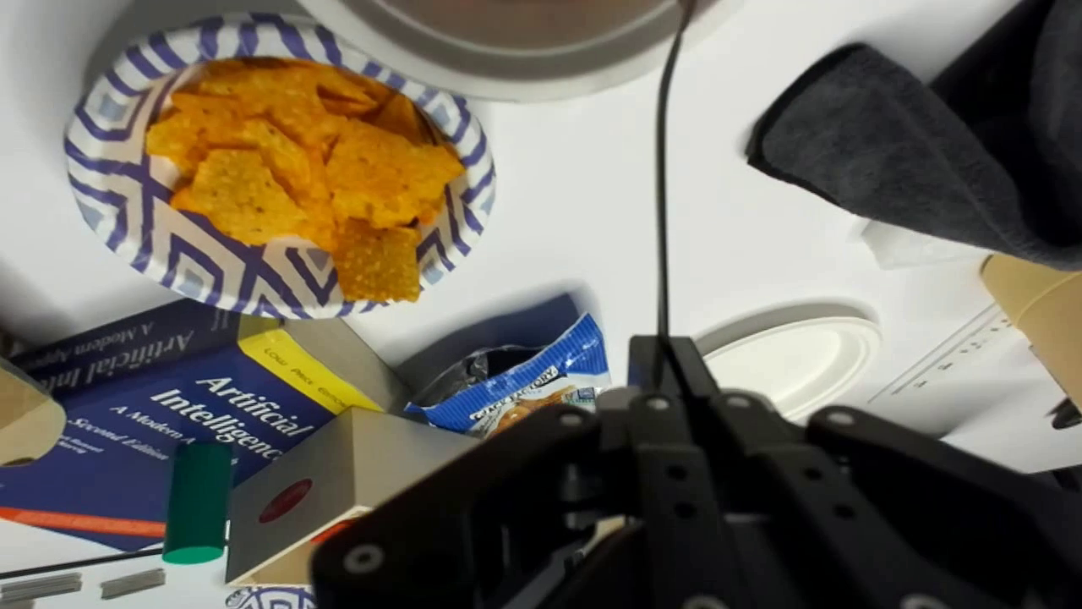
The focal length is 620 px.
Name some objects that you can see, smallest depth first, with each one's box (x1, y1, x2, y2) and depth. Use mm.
orange tortilla chip: [171, 91, 249, 119], 225 mm
blue patterned paper plate: [64, 14, 495, 318], 228 mm
orange tortilla chip: [320, 98, 373, 118], 237 mm
orange tortilla chip: [145, 111, 245, 178], 238 mm
orange tortilla chip: [372, 94, 434, 145], 241 mm
orange tortilla chip: [242, 118, 311, 198], 247 mm
orange tortilla chip: [191, 150, 306, 245], 248 mm
orange tortilla chip: [169, 186, 207, 215], 251 mm
orange tortilla chip: [326, 121, 464, 228], 256 mm
orange tortilla chip: [298, 151, 339, 252], 277 mm
orange tortilla chip: [333, 220, 420, 301], 287 mm
brown cardboard object: [0, 359, 66, 467], 291 mm
blue textbook: [0, 300, 407, 550], 303 mm
dark gray cloth: [749, 45, 1082, 270], 315 mm
green cylinder: [163, 442, 232, 564], 337 mm
brown cardboard object: [226, 409, 478, 586], 345 mm
blue snack bag: [406, 314, 610, 438], 428 mm
brown cardboard object: [981, 255, 1082, 404], 446 mm
white oval plate: [704, 316, 882, 420], 569 mm

